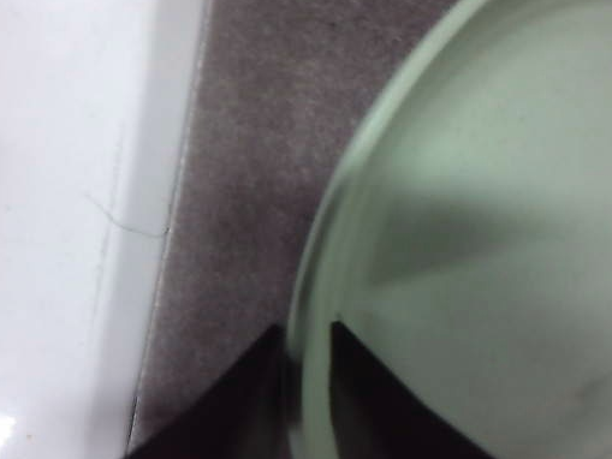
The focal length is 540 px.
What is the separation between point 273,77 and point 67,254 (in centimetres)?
8.4

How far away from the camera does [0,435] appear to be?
181 millimetres

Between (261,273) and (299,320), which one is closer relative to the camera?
(299,320)

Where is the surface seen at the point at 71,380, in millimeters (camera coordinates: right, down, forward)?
(-77, 50, 180)

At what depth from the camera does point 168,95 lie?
0.530ft

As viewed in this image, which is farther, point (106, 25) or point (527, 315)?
point (527, 315)

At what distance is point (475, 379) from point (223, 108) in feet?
0.394

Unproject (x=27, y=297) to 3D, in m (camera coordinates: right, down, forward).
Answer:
(-0.087, 0.021, 0.171)

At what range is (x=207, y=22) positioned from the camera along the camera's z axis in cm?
15.8

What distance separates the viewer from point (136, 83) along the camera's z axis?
0.159m

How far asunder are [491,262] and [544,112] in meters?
0.049

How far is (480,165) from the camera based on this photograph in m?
0.159

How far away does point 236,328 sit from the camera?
18.5 cm

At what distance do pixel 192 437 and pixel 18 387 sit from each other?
0.420 ft

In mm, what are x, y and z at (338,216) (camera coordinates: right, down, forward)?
(9, -3, 149)

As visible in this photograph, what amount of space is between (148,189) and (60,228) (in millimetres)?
29

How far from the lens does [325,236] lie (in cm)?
15.0

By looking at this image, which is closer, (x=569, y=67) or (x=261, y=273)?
(x=569, y=67)

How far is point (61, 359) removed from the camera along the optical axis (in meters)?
0.178

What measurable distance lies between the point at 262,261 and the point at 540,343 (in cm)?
9.9

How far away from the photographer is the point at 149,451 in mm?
75
